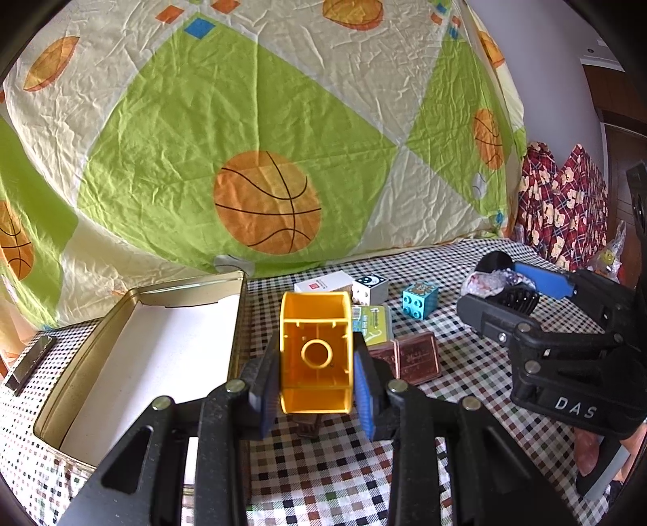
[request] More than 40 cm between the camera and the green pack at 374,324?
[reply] No.
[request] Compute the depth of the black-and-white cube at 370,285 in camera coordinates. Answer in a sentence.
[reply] In camera coordinates, the black-and-white cube at 370,285 has a depth of 30.4 cm.
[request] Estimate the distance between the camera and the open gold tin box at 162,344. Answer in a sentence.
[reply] Along the camera's viewing axis, the open gold tin box at 162,344 is 25.4 cm out.
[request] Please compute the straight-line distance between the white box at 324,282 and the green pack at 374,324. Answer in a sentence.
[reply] The straight-line distance between the white box at 324,282 and the green pack at 374,324 is 11.0 cm.
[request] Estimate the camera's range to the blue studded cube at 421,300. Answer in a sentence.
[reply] The distance between the lens and the blue studded cube at 421,300 is 26.9 cm.
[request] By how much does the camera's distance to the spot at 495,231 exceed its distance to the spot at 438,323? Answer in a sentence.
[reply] The spot at 495,231 is more remote from the camera than the spot at 438,323 by 26.4 cm.
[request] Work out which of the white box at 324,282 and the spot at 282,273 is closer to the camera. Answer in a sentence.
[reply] Between the white box at 324,282 and the spot at 282,273, the one that comes first in depth is the white box at 324,282.
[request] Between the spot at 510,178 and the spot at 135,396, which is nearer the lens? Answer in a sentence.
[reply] Between the spot at 135,396 and the spot at 510,178, the one that comes first in depth is the spot at 135,396.
